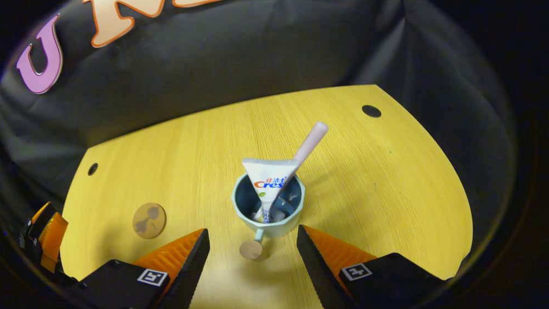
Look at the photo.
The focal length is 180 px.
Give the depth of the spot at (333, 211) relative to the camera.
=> Roughly 24.8 cm.
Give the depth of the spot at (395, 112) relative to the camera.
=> Roughly 39.3 cm.
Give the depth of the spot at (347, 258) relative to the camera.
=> Roughly 8.8 cm.
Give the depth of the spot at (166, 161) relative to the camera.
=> Roughly 33.5 cm.
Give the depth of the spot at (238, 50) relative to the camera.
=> Roughly 34.4 cm.
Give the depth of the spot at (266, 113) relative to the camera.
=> Roughly 42.3 cm.
